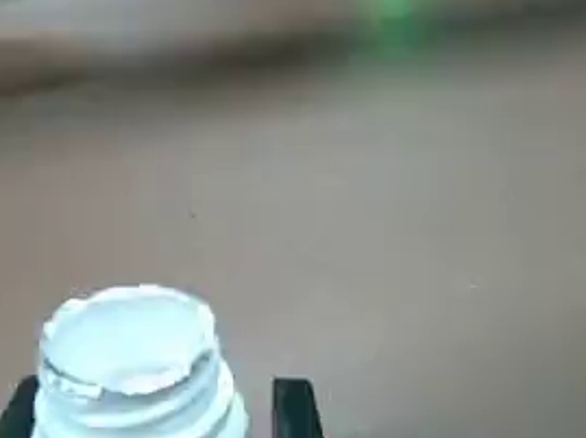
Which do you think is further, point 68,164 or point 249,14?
point 249,14

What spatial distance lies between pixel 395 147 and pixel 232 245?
9.5 cm

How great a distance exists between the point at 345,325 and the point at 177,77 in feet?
0.77

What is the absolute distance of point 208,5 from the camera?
0.58 metres

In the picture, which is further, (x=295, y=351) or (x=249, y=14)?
(x=249, y=14)

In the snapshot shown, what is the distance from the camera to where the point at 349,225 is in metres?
0.27

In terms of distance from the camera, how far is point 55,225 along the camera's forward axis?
0.28 m

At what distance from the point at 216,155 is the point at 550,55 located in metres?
0.19

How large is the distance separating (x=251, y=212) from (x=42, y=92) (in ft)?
0.59

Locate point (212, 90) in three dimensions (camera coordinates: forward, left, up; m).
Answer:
(0.404, 0.039, 0.062)

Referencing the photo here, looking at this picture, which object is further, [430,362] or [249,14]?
[249,14]

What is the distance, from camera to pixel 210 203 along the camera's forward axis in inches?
11.48

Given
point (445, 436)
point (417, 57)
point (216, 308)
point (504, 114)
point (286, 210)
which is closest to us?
point (445, 436)

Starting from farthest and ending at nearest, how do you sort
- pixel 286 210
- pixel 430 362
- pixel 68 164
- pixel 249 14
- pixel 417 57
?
pixel 249 14, pixel 417 57, pixel 68 164, pixel 286 210, pixel 430 362

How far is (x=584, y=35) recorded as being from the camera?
45.6cm

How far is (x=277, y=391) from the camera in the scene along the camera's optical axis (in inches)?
5.66

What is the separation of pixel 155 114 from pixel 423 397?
22.1 centimetres

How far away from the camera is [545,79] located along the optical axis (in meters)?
0.40

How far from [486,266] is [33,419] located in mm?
152

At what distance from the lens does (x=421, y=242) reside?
26.3cm

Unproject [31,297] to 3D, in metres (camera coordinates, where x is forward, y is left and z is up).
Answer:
(0.241, 0.075, -0.023)

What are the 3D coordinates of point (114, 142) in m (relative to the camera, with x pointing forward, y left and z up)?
(0.350, 0.075, 0.032)

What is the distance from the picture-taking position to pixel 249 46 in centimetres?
47.0
